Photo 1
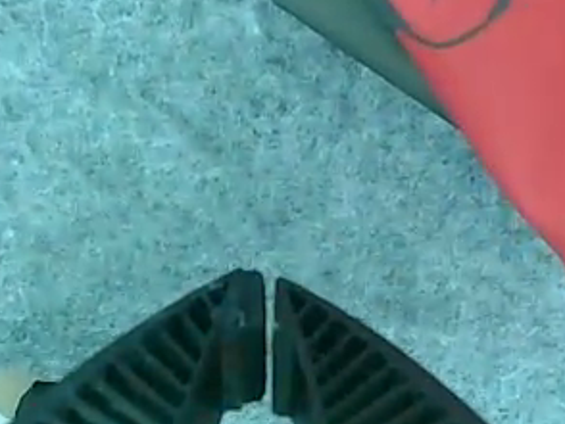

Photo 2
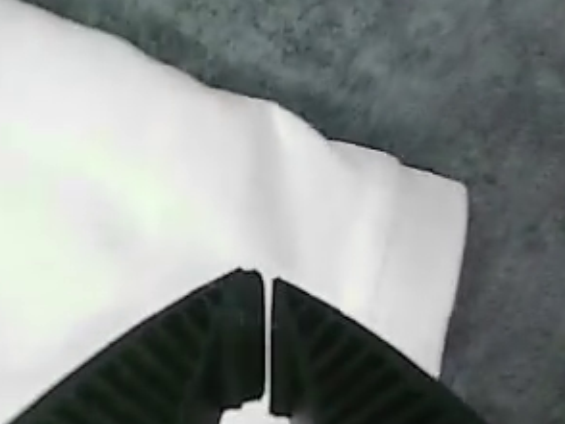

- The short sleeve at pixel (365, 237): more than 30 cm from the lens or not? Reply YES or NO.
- NO
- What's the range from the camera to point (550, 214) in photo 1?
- 17.3 cm
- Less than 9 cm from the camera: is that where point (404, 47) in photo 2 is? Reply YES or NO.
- NO
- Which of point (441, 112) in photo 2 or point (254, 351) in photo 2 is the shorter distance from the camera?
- Point (254, 351) in photo 2
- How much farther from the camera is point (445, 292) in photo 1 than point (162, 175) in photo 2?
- 4.1 cm
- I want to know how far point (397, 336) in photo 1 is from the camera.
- 26.0 cm
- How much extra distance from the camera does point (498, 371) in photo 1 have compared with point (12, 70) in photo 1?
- 4.1 cm
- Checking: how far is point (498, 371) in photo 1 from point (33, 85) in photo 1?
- 15.9 cm
